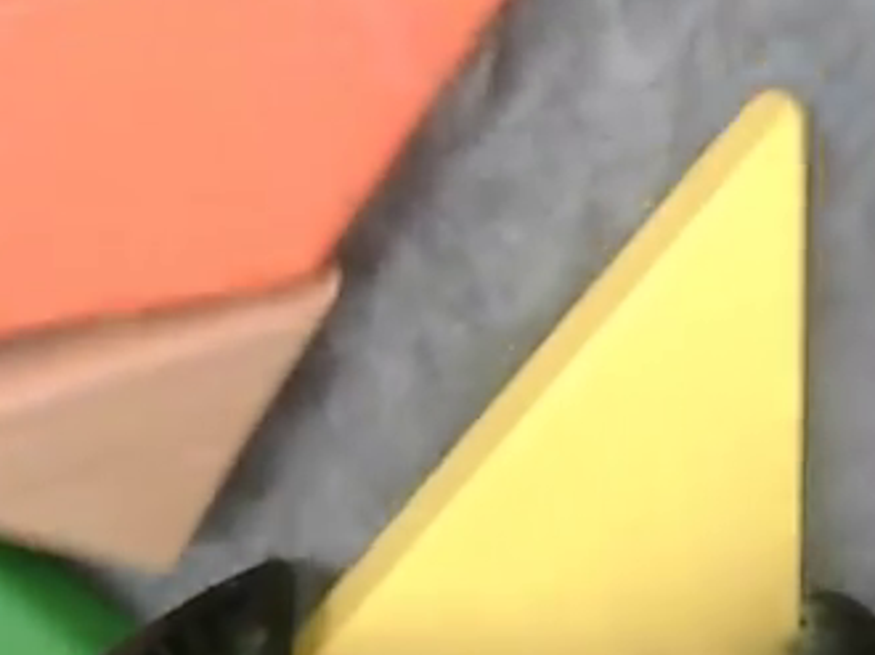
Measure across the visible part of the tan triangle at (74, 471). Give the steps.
Physical size: about 2.1 cm
Edge pixels: (43, 332), (94, 559)
Size in pixels = sqrt((94 - 43)^2 + (559 - 332)^2) = 233 px
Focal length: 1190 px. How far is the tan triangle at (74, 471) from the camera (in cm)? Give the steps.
Distance from the camera = focal length * physical size / size in pixels = 1190 * 2.1 / 233 = 10.7 cm
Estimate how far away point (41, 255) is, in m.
0.096
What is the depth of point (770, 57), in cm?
9.6
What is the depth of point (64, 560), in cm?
12.1
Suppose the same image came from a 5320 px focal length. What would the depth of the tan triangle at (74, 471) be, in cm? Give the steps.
Distance from the camera = focal length * physical size / size in pixels = 5320 * 2.1 / 233 = 47.9 cm
